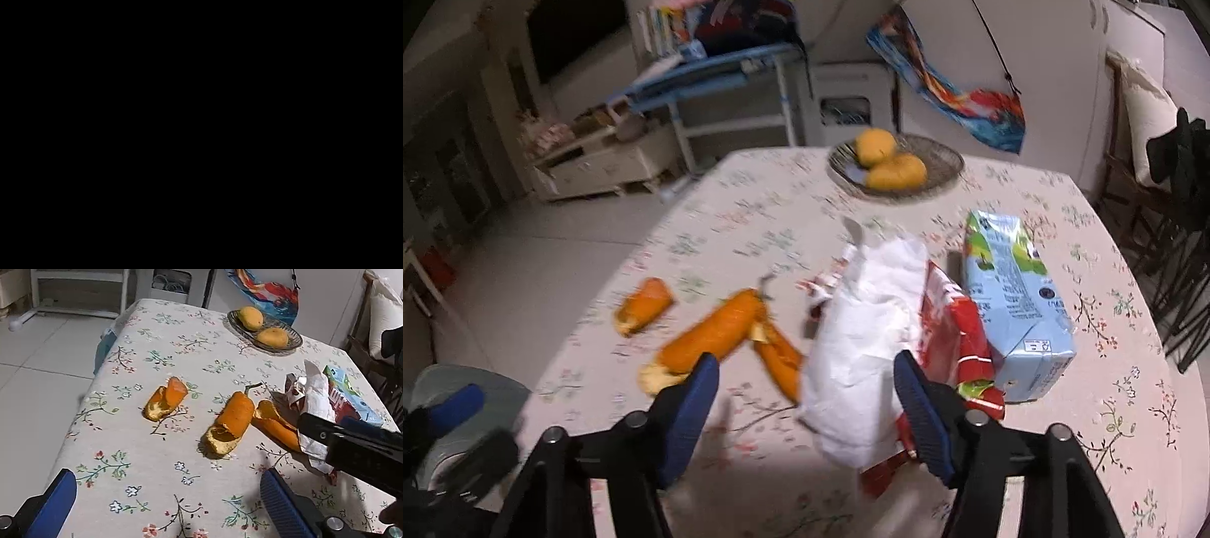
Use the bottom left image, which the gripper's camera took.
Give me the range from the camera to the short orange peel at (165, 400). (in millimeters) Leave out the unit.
233
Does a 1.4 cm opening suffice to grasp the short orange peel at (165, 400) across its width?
No
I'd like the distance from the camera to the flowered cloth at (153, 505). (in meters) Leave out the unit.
0.17
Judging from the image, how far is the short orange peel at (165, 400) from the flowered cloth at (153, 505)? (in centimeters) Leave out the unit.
10
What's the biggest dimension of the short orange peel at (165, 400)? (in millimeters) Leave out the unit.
51
